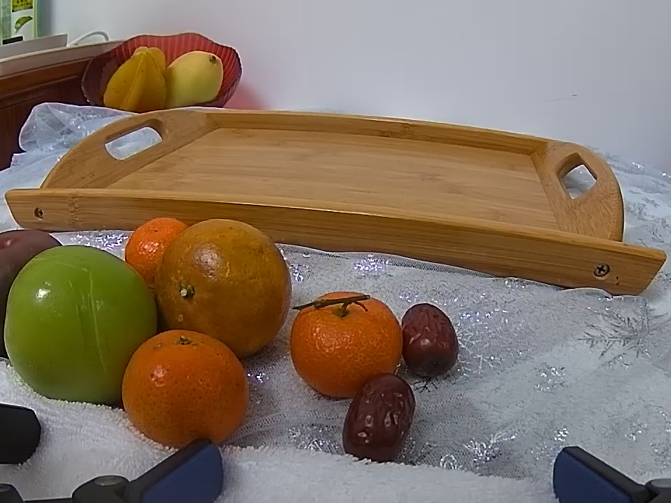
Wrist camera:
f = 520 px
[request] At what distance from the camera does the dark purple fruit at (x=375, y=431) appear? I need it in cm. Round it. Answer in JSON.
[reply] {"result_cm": 16}
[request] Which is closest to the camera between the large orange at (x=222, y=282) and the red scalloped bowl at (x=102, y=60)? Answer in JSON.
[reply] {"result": "large orange"}
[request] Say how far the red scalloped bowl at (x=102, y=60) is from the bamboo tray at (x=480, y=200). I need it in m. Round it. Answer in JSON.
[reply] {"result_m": 0.60}
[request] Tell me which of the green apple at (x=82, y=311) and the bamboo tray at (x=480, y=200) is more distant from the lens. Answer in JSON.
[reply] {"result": "bamboo tray"}
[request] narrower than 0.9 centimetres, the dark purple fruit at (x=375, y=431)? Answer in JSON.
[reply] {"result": false}
